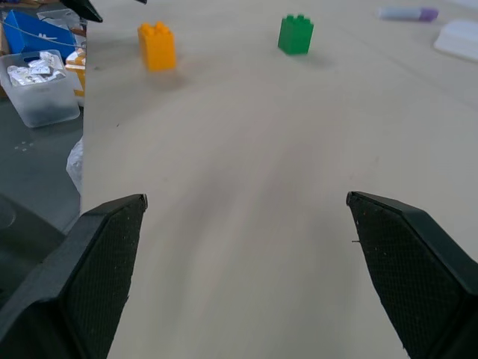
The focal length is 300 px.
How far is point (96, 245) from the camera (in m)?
0.065
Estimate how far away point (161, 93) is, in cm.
29.7
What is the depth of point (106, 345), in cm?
6.8
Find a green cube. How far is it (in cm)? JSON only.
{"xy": [296, 29], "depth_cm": 36.5}
